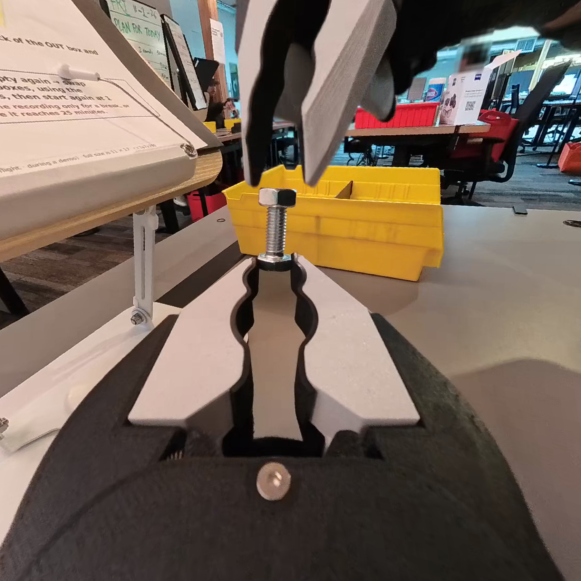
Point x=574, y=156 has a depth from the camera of 367.9 cm.
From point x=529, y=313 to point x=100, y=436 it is 38.8 cm.
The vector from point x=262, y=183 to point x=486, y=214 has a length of 43.7 cm.
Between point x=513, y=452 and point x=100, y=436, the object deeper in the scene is point x=513, y=452.
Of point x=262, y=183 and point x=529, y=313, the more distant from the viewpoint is point x=262, y=183.
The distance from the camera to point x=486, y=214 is 56.3 cm.
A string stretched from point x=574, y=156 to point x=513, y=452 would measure 518.1 cm.
